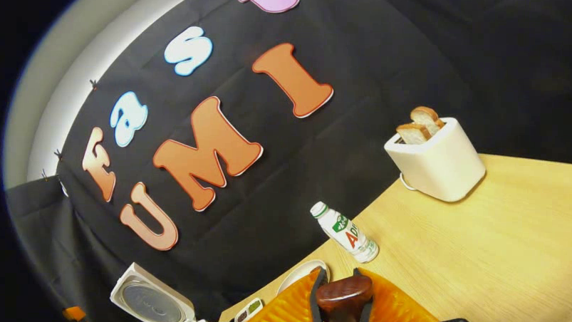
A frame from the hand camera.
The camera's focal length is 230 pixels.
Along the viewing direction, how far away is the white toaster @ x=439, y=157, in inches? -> It's roughly 12.4 inches from the lens.
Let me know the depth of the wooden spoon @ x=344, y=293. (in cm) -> 8.9 centimetres.
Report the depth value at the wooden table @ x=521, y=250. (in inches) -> 5.8 inches, roughly.
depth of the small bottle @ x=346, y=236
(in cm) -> Looks like 40.6 centimetres.
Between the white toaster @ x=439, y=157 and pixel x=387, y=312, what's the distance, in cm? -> Approximately 32.9 centimetres.
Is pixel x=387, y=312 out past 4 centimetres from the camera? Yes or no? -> Yes
